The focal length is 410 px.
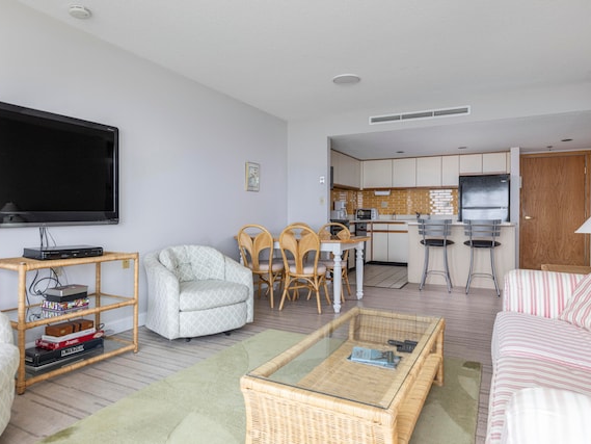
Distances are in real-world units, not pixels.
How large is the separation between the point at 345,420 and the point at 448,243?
190 inches

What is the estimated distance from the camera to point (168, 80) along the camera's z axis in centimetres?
400

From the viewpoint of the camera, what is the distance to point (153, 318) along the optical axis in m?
3.38

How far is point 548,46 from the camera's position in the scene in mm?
3495

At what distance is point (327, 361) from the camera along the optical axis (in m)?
2.01

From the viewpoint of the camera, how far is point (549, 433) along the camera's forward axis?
801mm

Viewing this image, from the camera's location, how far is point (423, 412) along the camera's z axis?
2.12m

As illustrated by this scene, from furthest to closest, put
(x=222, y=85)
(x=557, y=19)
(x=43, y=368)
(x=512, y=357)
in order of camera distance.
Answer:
(x=222, y=85) > (x=557, y=19) > (x=43, y=368) > (x=512, y=357)

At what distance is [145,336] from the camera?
11.2 feet

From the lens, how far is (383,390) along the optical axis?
65.1 inches

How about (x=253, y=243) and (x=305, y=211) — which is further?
(x=305, y=211)

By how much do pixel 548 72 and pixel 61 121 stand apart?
4.43m

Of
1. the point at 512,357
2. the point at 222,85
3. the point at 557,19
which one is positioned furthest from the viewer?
the point at 222,85

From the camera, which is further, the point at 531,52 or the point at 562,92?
the point at 562,92

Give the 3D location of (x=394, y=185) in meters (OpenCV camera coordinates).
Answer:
(2.04, -0.75, 8.52)

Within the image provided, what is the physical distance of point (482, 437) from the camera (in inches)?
74.4

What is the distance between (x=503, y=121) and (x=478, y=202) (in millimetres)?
2645

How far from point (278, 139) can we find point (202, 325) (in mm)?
3437

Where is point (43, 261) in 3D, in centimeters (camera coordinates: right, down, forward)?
(-154, 24, 244)

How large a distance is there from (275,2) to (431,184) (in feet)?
20.2

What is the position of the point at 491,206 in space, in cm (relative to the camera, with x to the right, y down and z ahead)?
(339, -27, 716)

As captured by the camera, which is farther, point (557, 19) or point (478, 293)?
point (478, 293)

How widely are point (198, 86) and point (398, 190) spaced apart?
18.3 ft
